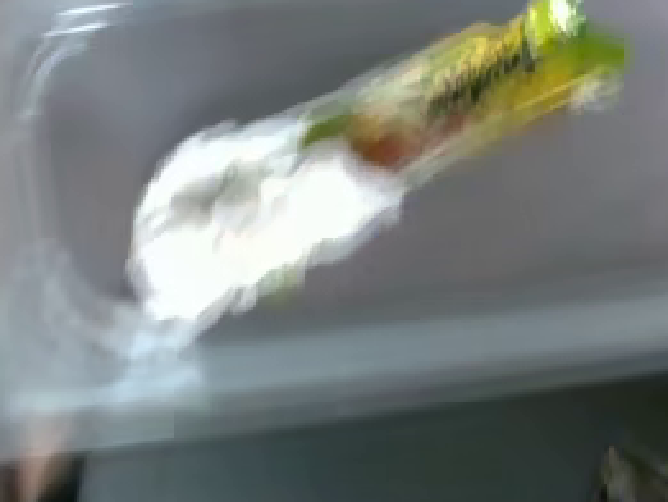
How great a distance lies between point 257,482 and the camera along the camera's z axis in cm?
28.7

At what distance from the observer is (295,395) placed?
28.9 centimetres

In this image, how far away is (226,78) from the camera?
0.944ft

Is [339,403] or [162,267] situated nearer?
[162,267]

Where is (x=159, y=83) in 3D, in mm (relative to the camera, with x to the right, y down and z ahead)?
(-61, -58, 282)

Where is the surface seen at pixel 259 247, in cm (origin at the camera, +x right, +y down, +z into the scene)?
(-2.3, -0.1, 25.1)

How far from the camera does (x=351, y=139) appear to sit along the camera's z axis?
25.3 centimetres

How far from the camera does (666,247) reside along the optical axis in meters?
0.316

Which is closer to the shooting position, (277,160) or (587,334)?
(277,160)

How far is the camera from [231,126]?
0.942ft

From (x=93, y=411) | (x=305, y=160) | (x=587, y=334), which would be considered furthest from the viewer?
(x=587, y=334)

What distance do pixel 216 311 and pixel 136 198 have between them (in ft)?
0.155

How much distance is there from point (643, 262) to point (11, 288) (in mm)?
218

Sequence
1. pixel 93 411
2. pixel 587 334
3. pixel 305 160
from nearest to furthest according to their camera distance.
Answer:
pixel 305 160 < pixel 93 411 < pixel 587 334

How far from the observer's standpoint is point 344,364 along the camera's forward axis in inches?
11.49

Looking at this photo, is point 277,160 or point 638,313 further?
point 638,313

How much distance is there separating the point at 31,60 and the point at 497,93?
0.156 meters

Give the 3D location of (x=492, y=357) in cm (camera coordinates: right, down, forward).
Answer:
(5.2, 3.6, 30.2)

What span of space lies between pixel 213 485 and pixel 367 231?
0.101 metres

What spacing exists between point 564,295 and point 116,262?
154 mm

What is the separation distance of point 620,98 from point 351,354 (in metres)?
0.131

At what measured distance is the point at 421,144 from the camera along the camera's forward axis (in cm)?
26.2

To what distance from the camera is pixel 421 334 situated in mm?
297
